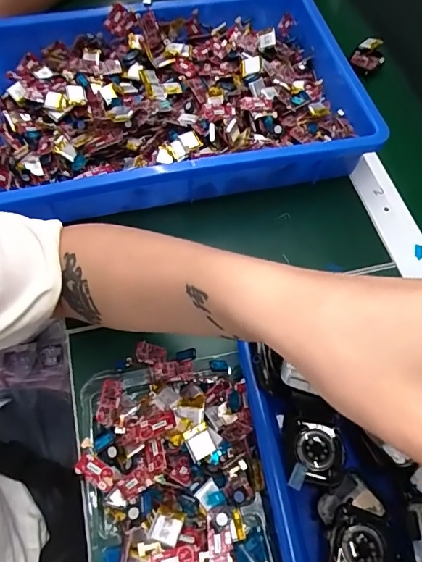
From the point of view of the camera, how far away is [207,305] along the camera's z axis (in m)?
0.209

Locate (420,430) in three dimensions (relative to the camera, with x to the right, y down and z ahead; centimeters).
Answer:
(6.9, 4.9, 15.4)

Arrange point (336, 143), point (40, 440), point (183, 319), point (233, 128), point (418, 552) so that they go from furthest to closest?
1. point (40, 440)
2. point (233, 128)
3. point (336, 143)
4. point (418, 552)
5. point (183, 319)

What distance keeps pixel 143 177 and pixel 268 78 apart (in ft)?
0.632

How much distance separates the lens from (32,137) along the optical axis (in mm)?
462

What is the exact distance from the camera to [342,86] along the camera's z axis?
482 mm

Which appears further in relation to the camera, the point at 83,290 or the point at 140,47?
the point at 140,47

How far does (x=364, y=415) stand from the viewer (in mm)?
161

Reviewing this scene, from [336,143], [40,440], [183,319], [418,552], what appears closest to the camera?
[183,319]

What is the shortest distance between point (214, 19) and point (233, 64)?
85 mm

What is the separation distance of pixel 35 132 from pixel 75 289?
0.855ft

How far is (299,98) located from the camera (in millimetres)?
466

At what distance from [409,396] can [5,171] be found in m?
0.387

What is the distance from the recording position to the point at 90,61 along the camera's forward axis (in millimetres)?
501

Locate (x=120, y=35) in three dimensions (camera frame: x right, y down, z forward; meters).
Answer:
(-0.106, -0.287, 0.509)

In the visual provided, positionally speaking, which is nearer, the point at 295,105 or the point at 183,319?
the point at 183,319

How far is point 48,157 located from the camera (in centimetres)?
43.1

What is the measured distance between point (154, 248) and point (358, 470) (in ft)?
0.667

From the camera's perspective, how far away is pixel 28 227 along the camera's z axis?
29.6 centimetres

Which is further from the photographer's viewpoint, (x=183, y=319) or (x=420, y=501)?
(x=420, y=501)

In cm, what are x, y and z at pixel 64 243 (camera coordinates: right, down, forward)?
(-10.0, -2.6, 30.3)

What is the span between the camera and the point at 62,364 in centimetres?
87.8

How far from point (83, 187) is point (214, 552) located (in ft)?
0.915
